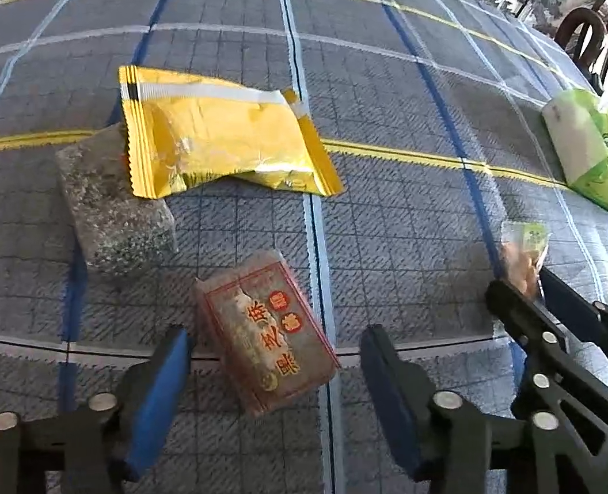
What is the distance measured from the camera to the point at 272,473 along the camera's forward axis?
11.3 centimetres

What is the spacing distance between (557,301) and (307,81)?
19.7 centimetres

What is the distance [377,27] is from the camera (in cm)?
26.4

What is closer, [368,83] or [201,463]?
[201,463]

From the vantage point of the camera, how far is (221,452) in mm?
113

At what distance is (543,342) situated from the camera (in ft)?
0.39

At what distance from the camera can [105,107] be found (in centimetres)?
16.4

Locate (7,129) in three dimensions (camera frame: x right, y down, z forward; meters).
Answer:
(-0.171, -0.068, 0.144)

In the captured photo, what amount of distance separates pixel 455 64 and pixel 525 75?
0.431 feet

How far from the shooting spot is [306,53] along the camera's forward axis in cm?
22.0

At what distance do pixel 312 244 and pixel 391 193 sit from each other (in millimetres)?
55

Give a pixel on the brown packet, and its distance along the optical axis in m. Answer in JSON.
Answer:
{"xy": [265, 333], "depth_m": 0.114}

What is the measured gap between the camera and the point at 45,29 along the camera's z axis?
18.6cm

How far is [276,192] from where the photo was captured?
0.541ft

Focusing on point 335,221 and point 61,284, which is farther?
point 335,221

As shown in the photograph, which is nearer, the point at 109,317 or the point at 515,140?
the point at 109,317

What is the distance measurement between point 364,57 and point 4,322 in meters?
0.27

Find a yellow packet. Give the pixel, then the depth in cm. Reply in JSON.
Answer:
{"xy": [222, 137], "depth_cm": 14.1}

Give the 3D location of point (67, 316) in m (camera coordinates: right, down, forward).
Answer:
(-0.094, 0.028, 0.117)
